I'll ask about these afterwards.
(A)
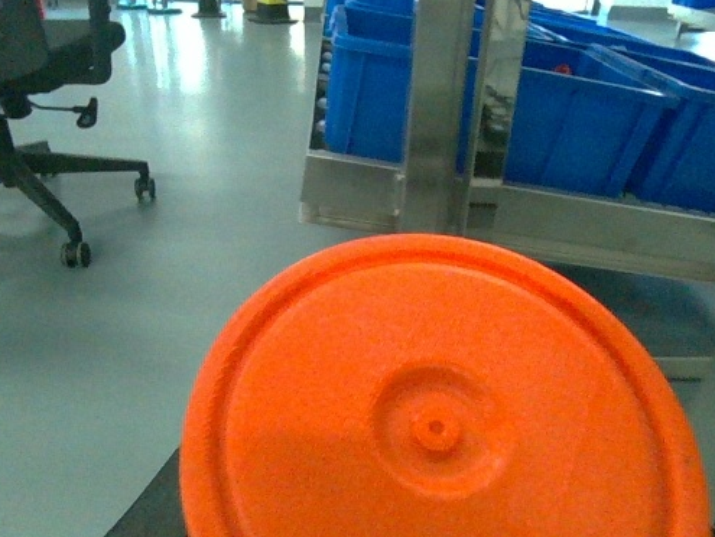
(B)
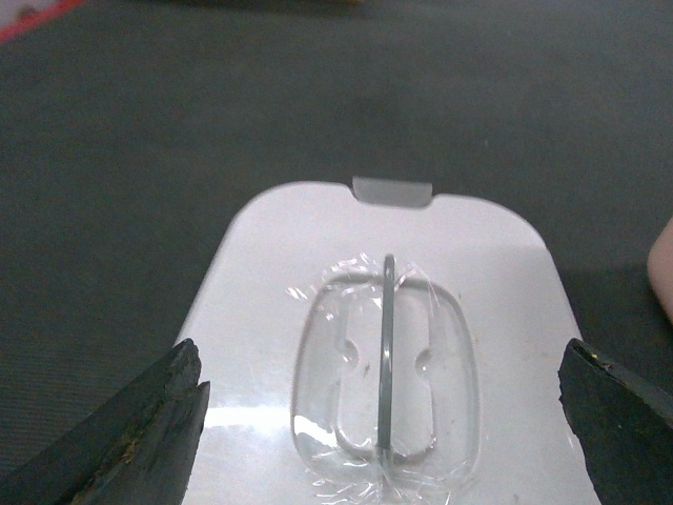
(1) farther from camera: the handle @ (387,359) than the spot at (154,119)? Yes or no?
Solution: No.
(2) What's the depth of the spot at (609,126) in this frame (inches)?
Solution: About 19.7 in.
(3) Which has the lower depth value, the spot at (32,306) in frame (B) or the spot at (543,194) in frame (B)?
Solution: The nearer one is the spot at (32,306) in frame (B).
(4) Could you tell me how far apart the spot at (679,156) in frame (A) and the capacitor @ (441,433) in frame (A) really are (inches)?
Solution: Around 37.1 in.
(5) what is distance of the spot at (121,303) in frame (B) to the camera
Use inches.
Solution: That's 10.8 in.
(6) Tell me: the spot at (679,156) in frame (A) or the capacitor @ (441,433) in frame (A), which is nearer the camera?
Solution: The capacitor @ (441,433) in frame (A) is closest.
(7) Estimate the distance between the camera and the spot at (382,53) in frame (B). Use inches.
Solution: Maybe 25.9 in.
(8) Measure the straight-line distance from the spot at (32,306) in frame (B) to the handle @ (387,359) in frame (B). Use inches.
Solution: Best guess: 9.0 in.
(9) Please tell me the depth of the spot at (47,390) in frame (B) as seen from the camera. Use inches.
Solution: Approximately 9.1 in.
